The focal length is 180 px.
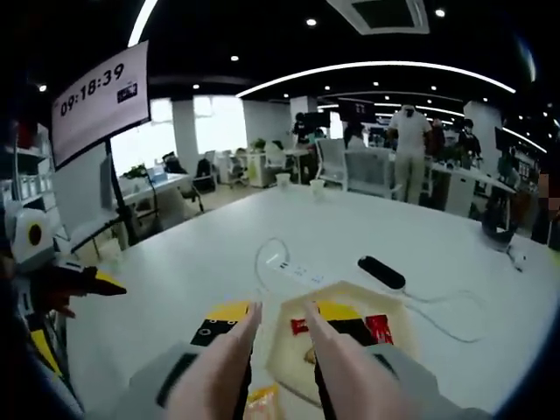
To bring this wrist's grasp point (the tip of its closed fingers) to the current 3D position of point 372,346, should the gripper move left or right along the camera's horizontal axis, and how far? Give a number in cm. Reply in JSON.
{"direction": "right", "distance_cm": 2.4}

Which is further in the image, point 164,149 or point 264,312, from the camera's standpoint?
point 164,149

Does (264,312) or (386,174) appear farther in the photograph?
(386,174)

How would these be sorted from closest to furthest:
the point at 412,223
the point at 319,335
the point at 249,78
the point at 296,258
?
the point at 319,335 < the point at 296,258 < the point at 412,223 < the point at 249,78

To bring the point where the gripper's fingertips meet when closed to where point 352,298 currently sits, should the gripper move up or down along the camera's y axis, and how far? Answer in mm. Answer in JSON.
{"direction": "down", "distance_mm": 85}

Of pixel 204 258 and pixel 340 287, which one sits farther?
pixel 204 258

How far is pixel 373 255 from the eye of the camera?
0.400 metres

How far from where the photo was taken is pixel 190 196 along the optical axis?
2.216 meters

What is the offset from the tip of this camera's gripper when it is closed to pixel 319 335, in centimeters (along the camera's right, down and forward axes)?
(0.6, 0.1, -5.4)

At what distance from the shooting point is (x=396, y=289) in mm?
282

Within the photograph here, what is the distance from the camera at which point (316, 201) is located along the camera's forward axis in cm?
77.1

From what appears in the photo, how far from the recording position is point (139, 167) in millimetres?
2122

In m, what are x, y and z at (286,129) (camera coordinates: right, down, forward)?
(0.118, -3.195, 6.326)

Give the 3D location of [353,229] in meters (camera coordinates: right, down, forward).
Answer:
(0.211, 0.040, 0.527)

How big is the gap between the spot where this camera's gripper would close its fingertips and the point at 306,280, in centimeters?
24.0

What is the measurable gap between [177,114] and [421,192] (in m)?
5.381

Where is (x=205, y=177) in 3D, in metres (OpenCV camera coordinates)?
(-0.989, -0.496, 2.163)

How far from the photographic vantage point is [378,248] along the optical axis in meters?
0.426

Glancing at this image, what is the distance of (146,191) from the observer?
1.596m

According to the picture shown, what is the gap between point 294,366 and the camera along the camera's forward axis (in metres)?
0.186

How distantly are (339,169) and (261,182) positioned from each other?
2.220 metres

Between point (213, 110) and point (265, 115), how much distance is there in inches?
74.47

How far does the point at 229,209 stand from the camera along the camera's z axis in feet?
2.504

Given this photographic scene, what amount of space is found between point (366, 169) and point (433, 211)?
0.984m

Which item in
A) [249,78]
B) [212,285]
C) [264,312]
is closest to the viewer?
[264,312]

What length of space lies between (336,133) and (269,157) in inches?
132.69

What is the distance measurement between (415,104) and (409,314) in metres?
6.886
